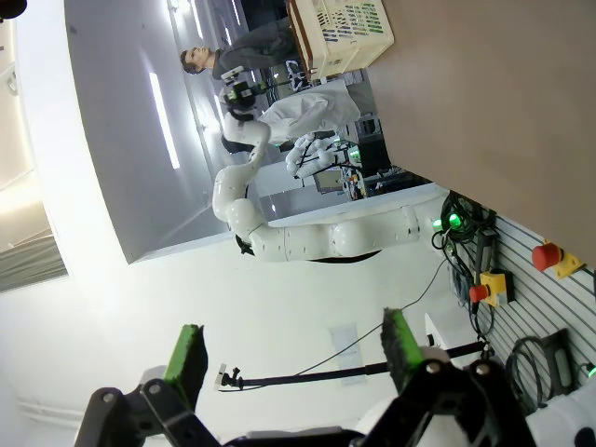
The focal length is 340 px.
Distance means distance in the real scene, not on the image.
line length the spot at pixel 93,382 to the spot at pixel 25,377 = 114 centimetres.
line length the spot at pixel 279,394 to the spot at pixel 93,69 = 268 centimetres.
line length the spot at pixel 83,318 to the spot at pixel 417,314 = 245 centimetres.
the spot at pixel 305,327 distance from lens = 209 centimetres.
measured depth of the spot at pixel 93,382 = 237 centimetres.
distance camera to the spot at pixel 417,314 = 198 centimetres.
